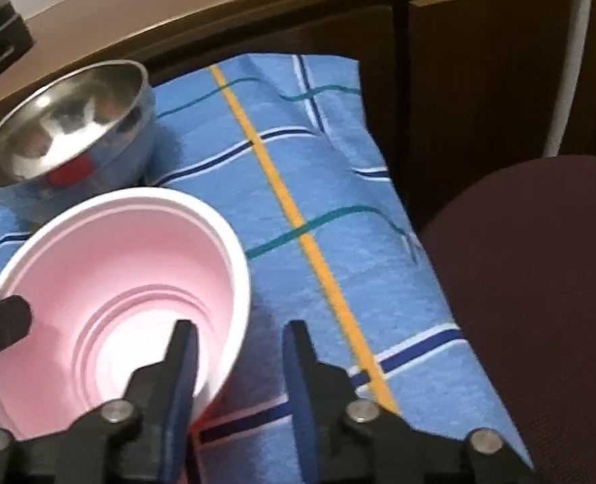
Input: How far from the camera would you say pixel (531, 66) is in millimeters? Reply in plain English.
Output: 496 millimetres or so.
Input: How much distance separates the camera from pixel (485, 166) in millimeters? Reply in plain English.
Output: I'd estimate 603 millimetres.
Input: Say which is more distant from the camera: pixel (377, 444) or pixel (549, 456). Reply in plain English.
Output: Farther: pixel (549, 456)
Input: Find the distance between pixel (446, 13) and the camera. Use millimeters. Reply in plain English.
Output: The depth is 380 millimetres.
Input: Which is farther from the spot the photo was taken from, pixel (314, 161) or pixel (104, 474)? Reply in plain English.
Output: pixel (314, 161)
